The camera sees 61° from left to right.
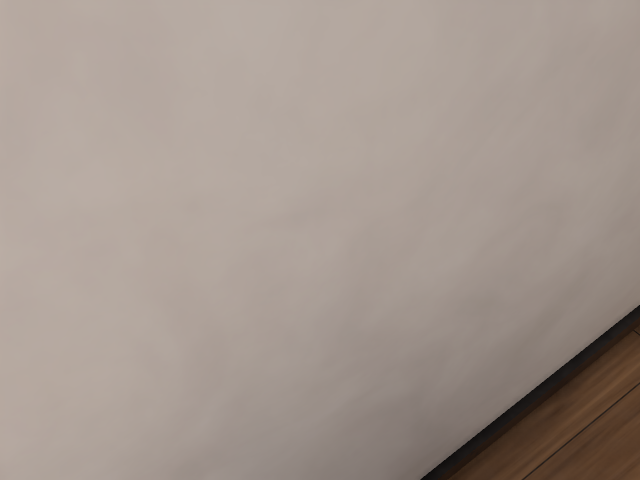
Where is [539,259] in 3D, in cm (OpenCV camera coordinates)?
(47.4, 4.2, 118.5)

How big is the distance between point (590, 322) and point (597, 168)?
702 mm

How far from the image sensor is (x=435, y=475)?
1.63 meters

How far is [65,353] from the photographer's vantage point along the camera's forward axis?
0.66 meters

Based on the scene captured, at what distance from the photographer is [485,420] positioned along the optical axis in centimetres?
163.5

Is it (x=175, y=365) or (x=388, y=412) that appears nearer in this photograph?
(x=175, y=365)

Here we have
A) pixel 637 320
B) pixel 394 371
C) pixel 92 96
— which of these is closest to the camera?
pixel 92 96

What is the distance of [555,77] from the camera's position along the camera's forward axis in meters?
0.84

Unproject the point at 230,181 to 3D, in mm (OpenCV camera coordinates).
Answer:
(-104, -68, 634)

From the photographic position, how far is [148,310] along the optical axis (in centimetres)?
68.4

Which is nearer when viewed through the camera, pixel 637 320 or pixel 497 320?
pixel 497 320

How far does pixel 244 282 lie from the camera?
74.5 centimetres

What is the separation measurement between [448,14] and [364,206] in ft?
0.89

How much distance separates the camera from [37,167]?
0.51 m

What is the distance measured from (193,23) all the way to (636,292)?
5.369 ft

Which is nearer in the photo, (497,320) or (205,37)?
(205,37)

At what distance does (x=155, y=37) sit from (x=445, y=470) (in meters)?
1.52

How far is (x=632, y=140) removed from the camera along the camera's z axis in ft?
3.58

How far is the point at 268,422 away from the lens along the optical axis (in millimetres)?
991

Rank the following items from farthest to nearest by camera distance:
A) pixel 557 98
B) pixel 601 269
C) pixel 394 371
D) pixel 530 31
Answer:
pixel 601 269 → pixel 394 371 → pixel 557 98 → pixel 530 31

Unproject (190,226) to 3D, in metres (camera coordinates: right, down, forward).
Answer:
(-0.152, -0.016, 0.642)

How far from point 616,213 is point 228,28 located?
106.8 centimetres

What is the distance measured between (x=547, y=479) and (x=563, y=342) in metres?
0.41
